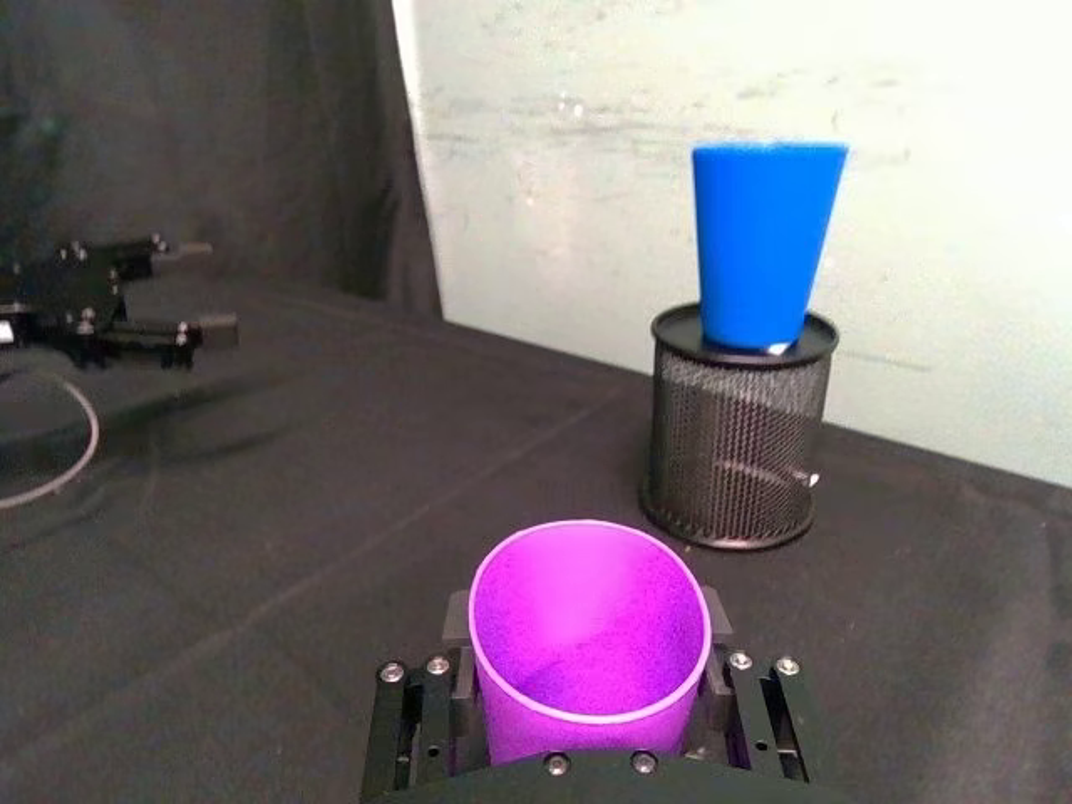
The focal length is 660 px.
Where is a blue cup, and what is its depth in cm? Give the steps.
Position in the image: (764, 196)
Endpoints: (769, 145), (774, 347)
Apparent size = √((774 - 769)² + (347 - 145)²) = 202 px
Actual size ≈ 8.5 cm
Distance from the camera = focal length · actual size / apparent size = 660 · 8.5 / 202 = 27.8 cm
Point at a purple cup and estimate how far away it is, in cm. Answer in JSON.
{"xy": [590, 620], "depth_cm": 17.0}
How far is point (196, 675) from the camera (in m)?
0.252
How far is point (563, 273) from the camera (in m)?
0.905
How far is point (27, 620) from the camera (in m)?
0.283
